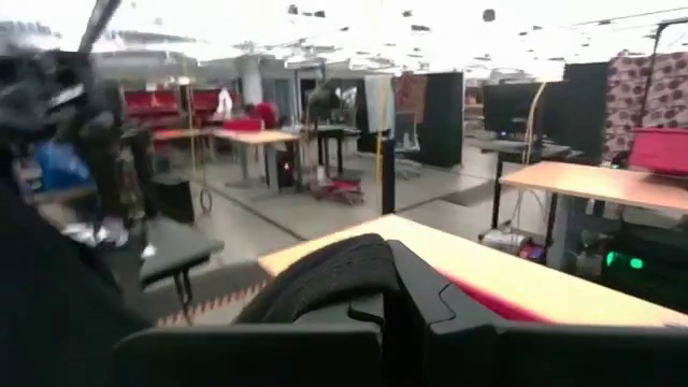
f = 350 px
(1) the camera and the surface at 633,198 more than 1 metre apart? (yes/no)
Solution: yes
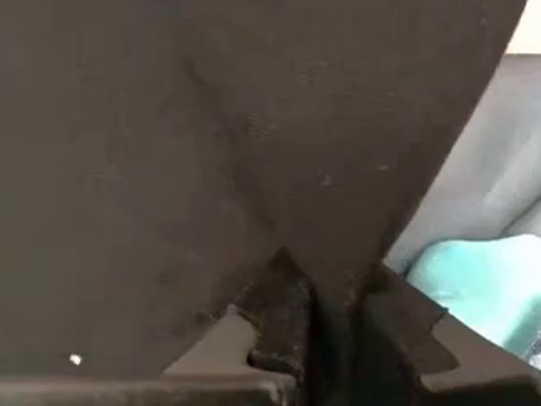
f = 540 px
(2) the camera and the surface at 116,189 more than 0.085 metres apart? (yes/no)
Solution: yes
